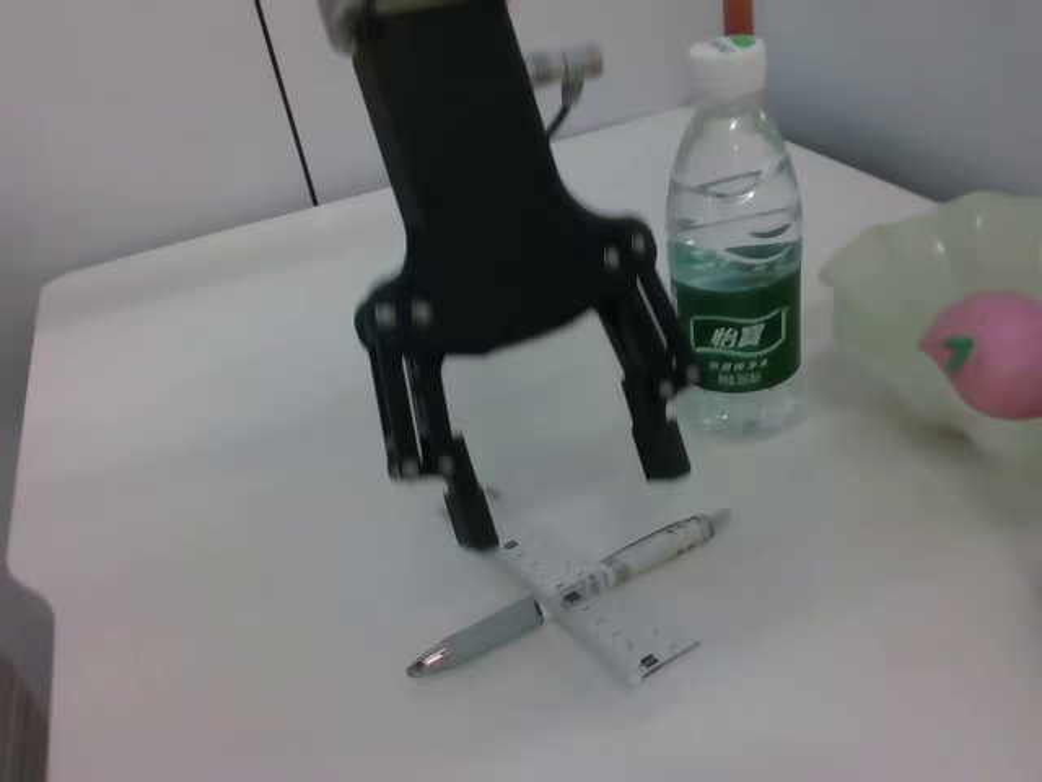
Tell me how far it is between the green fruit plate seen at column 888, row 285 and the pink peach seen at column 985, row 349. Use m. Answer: 0.096m
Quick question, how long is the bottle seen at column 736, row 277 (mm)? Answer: 182mm
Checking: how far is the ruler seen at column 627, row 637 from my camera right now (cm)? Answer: 36.8cm
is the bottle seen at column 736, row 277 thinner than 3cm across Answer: no
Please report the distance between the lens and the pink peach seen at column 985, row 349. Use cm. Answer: 42.4cm
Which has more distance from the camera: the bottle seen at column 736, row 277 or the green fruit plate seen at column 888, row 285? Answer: the green fruit plate
